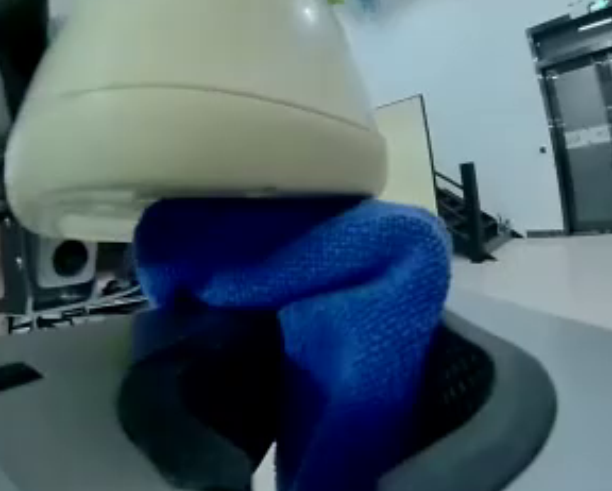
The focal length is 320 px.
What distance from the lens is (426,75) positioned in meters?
5.027

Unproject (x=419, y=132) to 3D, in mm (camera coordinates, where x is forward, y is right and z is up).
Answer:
(2114, 822, 775)

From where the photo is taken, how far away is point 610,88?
2911 mm

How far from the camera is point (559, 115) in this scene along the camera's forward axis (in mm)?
3623

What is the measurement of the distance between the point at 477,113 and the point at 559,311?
11.857ft

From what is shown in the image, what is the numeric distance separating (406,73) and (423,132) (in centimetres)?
421.4

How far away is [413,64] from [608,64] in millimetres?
3445

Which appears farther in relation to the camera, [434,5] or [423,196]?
[434,5]

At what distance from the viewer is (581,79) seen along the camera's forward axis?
317.9cm

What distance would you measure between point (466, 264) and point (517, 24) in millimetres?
3796

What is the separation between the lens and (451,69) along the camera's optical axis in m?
4.613

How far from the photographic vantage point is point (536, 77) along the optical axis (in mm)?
3601

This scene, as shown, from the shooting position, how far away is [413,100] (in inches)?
81.85

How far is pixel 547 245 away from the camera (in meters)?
3.968

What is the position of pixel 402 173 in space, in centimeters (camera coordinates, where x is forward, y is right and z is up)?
(233.6, 73.4, 52.2)

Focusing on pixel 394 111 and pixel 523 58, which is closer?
pixel 394 111

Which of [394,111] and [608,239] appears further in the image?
[608,239]
